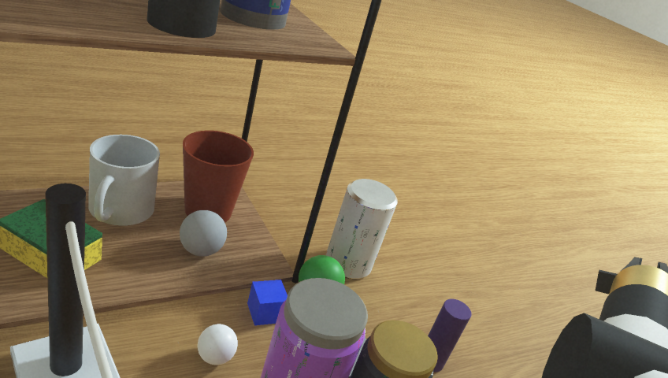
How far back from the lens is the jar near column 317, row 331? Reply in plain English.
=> In camera coordinates, the jar near column 317, row 331 has a depth of 16.9 in.
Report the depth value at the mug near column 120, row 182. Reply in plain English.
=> The distance between the lens and the mug near column 120, row 182 is 25.4 in.
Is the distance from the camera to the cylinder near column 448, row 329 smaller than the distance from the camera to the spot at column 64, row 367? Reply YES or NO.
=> NO
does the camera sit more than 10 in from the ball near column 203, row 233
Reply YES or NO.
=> YES
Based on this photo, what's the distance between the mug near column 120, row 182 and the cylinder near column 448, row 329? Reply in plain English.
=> The mug near column 120, row 182 and the cylinder near column 448, row 329 sit about 16.3 in from each other.
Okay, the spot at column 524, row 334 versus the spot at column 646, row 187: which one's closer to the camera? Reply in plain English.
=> Comparing the spot at column 524, row 334 with the spot at column 646, row 187, the nearer to the camera is the spot at column 524, row 334.
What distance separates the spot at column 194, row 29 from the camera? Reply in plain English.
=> The distance between the camera and the spot at column 194, row 29 comes out to 18.2 in.
